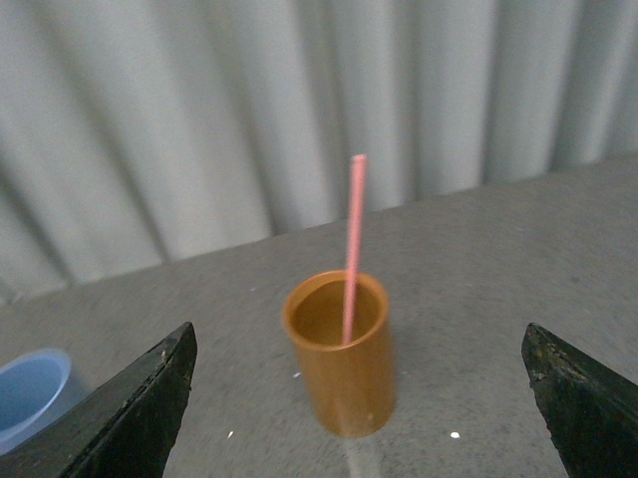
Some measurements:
How far does the slim pink chopstick @ (357, 169) sit to either side of the jaws (centimetres)?
Answer:
Right by 1.6 cm
Find the left/right offset of the cup @ (61, 392) relative to the tips of the gripper.
Options: right by 19.9 cm | left by 19.9 cm
Answer:
left by 19.9 cm
find the forward offset of the slim pink chopstick @ (357, 169) from the fingertips along the gripper's axis
Options: 17.2 cm | 10.7 cm
Answer:
17.2 cm
From the wrist camera view, how far is the orange-brown cylindrical holder @ (349, 378) from the fingertips?
Options: 20.5 cm | 11.9 cm
Answer:
20.5 cm
Up or down in the image to point at the cup @ (61, 392)?
Options: up | down
Answer:
down
